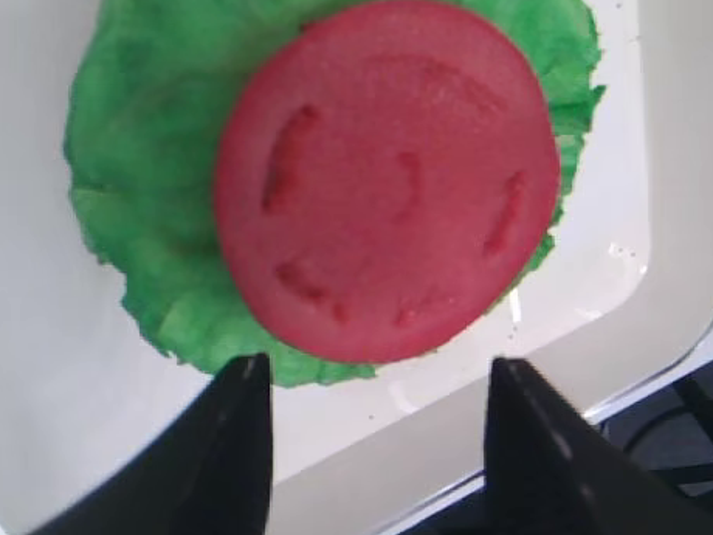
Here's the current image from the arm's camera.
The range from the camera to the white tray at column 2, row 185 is 0.16 metres.
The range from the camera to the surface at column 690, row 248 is 0.23 metres.
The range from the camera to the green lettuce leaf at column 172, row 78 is 0.14 metres.
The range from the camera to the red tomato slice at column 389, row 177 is 0.16 metres.
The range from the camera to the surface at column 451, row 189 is 0.16 metres.
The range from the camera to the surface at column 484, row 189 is 0.16 metres.
